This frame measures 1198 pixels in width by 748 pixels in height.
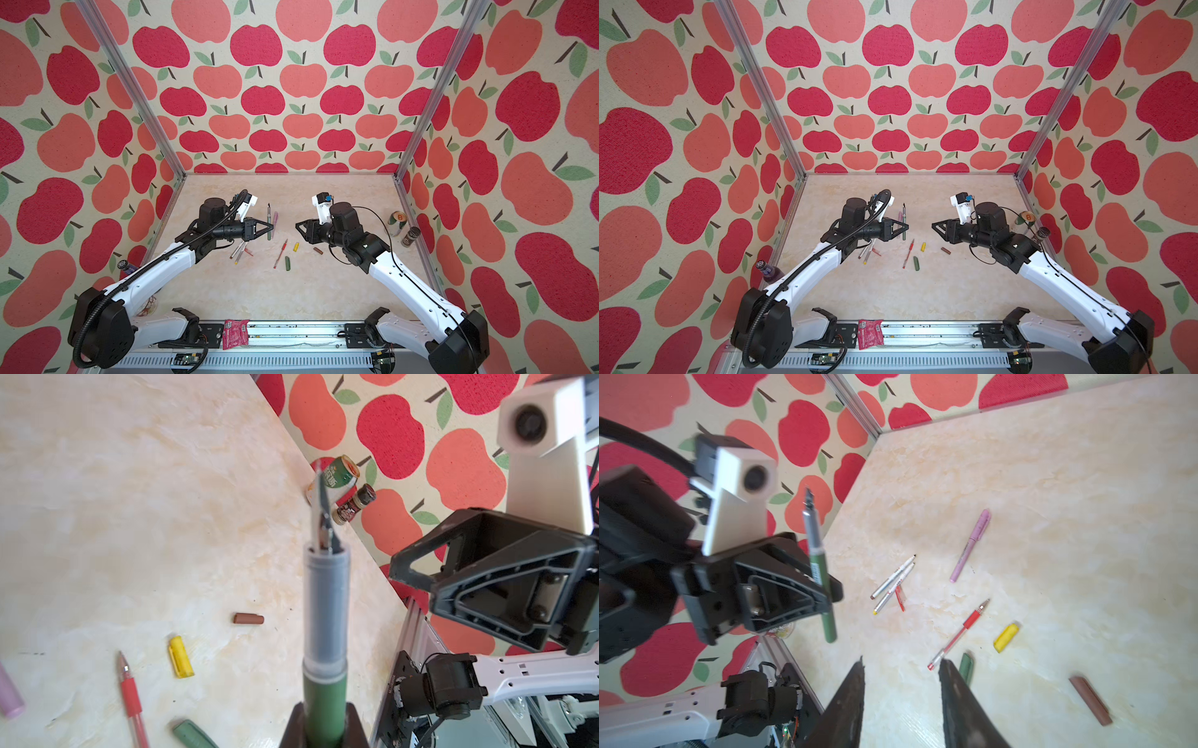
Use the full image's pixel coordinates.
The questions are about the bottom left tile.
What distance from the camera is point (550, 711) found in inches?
40.04

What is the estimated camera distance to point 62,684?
23.5 centimetres

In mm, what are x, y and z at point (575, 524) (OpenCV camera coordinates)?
(161, -20, 145)

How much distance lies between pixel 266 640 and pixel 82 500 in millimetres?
255

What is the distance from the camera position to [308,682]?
7.0cm

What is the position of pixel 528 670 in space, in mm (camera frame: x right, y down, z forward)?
(342, 153, 378)

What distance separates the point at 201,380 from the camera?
54.2 cm

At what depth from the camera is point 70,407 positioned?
34.6cm

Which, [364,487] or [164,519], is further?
[364,487]

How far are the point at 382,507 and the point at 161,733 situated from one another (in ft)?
2.057

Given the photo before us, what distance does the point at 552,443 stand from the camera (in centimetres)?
13.5

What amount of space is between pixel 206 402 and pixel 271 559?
0.313m

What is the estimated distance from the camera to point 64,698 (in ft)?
0.759

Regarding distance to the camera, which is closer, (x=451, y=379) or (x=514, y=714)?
(x=451, y=379)

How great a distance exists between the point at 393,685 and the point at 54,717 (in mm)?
470

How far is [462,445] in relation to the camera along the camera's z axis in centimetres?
56.5

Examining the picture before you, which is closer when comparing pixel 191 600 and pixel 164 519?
pixel 191 600

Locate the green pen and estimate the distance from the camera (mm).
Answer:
(323, 693), 68 mm
